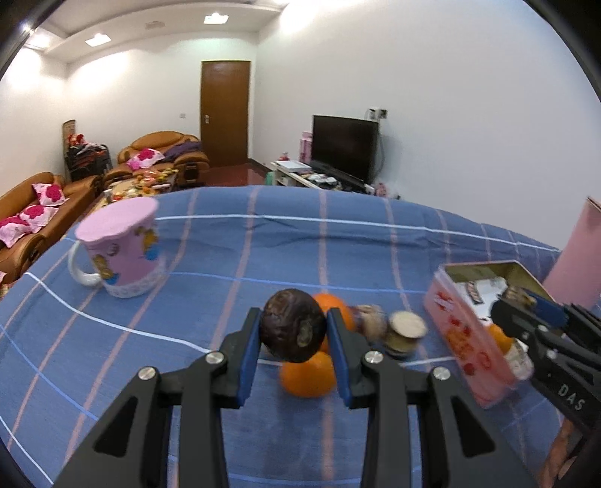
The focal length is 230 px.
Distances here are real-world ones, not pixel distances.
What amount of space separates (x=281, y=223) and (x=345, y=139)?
1.57 meters

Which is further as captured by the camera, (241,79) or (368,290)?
(241,79)

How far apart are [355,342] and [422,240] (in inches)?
9.32

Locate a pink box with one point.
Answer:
(579, 252)

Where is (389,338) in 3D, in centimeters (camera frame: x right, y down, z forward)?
(7.7, 6.6, 16.7)

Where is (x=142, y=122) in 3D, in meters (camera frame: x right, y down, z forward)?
(-2.556, -2.256, 2.752)

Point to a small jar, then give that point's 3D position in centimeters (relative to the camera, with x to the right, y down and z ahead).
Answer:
(406, 332), at (8.8, 5.9, 15.7)

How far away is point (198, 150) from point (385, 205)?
3404 mm

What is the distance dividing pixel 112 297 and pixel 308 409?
0.23 metres

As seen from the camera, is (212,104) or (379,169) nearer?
(379,169)

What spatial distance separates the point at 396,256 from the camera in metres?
0.27

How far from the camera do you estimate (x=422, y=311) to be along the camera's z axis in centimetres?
21.4

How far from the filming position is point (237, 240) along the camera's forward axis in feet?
0.91

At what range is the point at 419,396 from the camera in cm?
6.1

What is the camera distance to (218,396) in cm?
6.4

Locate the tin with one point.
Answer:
(470, 338)

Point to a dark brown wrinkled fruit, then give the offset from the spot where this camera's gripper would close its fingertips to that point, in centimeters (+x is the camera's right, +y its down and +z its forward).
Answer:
(294, 330), offset (0.0, -0.1, -2.8)

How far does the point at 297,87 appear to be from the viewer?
218.0 cm

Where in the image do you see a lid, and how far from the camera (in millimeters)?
(118, 219), 178 millimeters

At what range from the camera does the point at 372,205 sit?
0.29 metres

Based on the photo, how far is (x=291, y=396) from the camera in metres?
0.14
